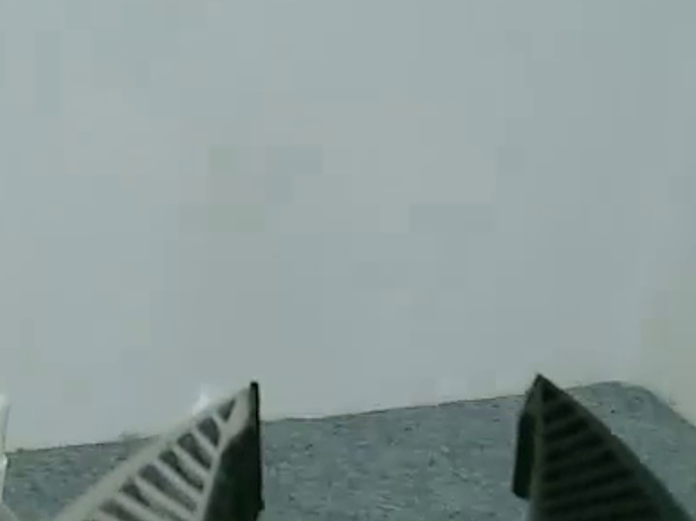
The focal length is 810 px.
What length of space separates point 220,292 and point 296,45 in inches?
7.84

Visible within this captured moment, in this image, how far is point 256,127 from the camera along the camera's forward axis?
1.985 feet

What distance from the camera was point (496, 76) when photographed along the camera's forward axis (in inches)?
26.83

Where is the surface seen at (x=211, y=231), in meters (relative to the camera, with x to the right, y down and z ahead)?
(-0.104, -0.022, 0.622)

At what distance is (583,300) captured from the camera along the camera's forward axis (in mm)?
832

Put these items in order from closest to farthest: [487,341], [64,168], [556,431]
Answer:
[556,431] → [64,168] → [487,341]

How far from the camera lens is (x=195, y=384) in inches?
26.30

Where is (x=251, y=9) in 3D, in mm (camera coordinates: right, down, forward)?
(-67, -174, 569)

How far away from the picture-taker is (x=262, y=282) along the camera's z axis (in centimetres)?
65.8

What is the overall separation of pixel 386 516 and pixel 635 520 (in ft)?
1.757

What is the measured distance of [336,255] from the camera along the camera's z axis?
0.680m

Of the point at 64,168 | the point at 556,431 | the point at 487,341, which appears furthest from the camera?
the point at 487,341

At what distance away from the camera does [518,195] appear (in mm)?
742

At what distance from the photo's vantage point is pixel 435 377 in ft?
2.566

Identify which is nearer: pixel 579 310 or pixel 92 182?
pixel 92 182

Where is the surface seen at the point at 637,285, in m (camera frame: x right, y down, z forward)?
(0.306, 0.027, 0.860)

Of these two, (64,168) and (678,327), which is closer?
(64,168)

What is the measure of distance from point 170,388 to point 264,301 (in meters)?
0.102

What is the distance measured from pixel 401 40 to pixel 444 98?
0.065 m

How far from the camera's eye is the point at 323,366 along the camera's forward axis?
0.718m

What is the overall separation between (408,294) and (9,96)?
1.200ft

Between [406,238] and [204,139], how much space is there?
205 millimetres

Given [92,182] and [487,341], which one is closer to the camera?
[92,182]
